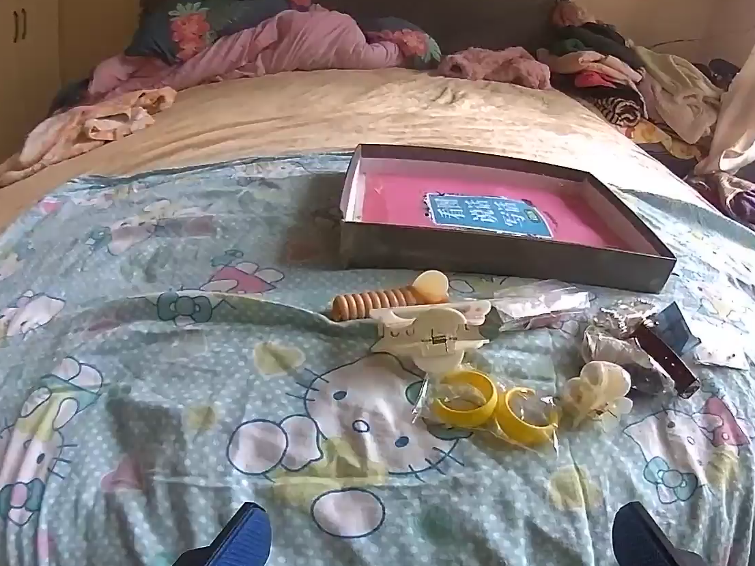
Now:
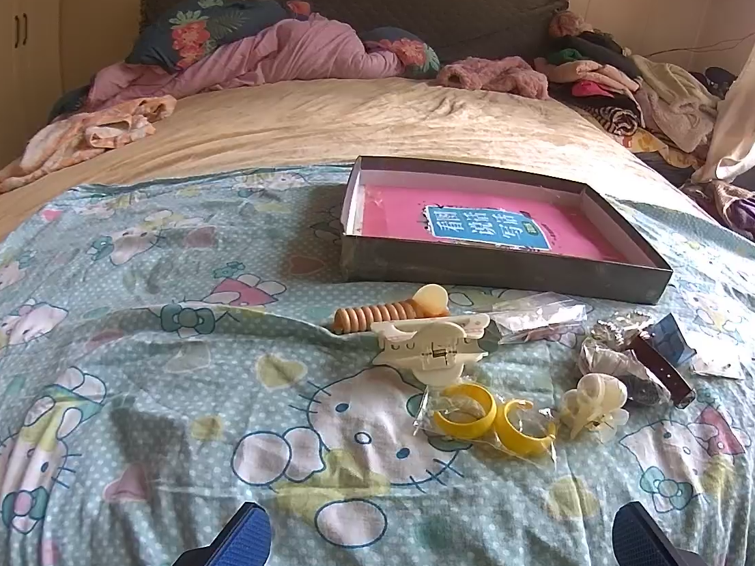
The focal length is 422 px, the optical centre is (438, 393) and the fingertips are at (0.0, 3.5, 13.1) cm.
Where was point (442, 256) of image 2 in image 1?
[443, 243]
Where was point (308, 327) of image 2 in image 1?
[306, 314]
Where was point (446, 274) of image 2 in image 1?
[446, 260]
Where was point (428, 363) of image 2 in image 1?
[428, 350]
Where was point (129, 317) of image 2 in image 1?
[126, 306]
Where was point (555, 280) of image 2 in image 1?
[557, 268]
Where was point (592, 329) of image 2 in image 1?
[595, 317]
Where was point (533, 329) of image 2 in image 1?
[535, 316]
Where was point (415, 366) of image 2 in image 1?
[414, 353]
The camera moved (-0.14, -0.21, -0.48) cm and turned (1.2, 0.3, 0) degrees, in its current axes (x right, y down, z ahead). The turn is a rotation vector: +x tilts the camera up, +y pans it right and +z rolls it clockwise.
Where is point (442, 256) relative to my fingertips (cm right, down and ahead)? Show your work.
Same point in image 1: (443, 243)
Lens distortion: small
Corrected for the turn = (443, 243) rotated by (-1.2, -0.3, 0) degrees = (441, 253)
Disparity in y = 253 - 256 = -3 px, too small to triangulate
Estimated depth ~ 31.0 cm
Right of the camera ~ 0.3 cm
Down from the camera ~ -10.5 cm
Offset = (right, down, depth) - fingertips = (0.3, -10.5, 31.0) - (0.0, 3.5, 13.1) = (0.3, -14.0, 17.9) cm
Between the fingers? no
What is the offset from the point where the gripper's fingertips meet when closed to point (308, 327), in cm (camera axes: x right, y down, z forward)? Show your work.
Same point in image 1: (306, 314)
Lens distortion: small
Corrected for the turn = (306, 314) rotated by (-1.2, -0.3, 0) degrees = (304, 323)
Disparity in x = 304 - 308 = -4 px, too small to triangulate
Estimated depth ~ 25.9 cm
Right of the camera ~ -8.3 cm
Down from the camera ~ -4.3 cm
Offset = (right, down, depth) - fingertips = (-8.3, -4.3, 25.9) - (0.0, 3.5, 13.1) = (-8.3, -7.8, 12.8) cm
Between the fingers? no
